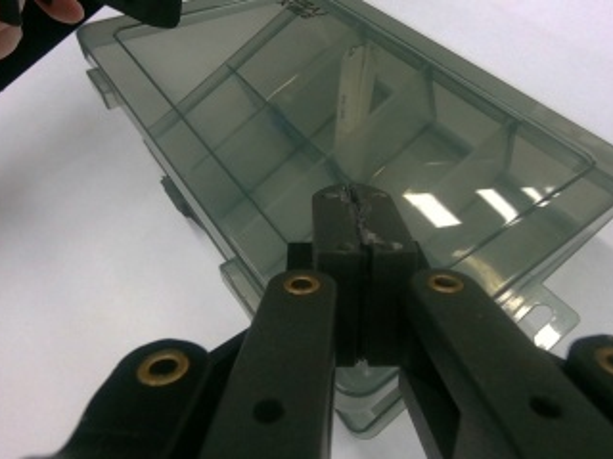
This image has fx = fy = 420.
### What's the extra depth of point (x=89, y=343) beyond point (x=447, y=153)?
3.7 cm

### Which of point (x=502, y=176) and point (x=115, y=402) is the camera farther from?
point (x=502, y=176)

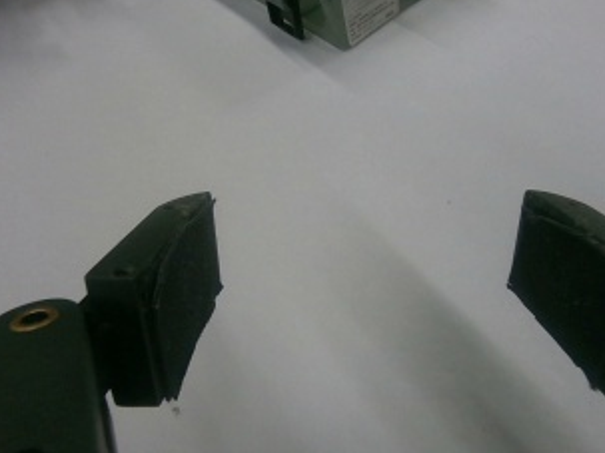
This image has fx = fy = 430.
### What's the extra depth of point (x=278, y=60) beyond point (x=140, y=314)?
16.0 cm

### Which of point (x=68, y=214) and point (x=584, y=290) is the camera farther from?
point (x=68, y=214)

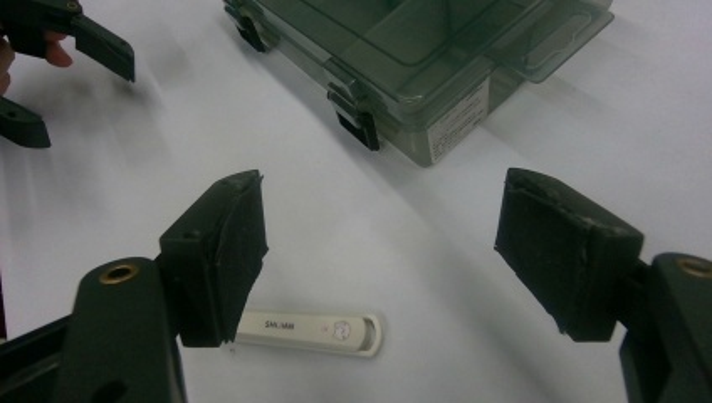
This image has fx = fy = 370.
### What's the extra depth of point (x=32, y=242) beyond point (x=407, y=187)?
5.7 cm

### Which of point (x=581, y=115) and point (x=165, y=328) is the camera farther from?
point (x=581, y=115)

